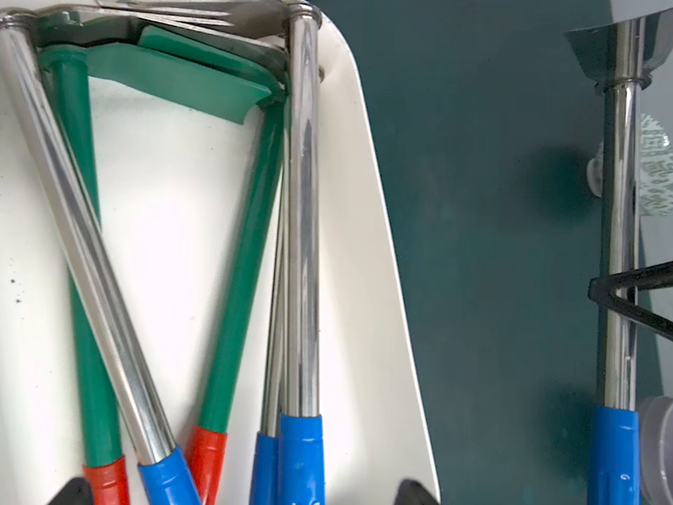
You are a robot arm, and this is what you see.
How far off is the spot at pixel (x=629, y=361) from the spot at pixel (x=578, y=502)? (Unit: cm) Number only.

26.4

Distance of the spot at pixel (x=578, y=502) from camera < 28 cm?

No

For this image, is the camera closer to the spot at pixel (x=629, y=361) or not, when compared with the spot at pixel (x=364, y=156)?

No

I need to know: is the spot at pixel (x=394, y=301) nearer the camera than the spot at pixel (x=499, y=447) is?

Yes

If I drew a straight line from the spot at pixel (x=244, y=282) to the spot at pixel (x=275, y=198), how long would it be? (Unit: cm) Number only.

6.4

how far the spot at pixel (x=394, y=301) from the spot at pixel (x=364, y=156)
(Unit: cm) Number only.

9.5

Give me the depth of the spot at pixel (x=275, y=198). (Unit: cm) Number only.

31.8

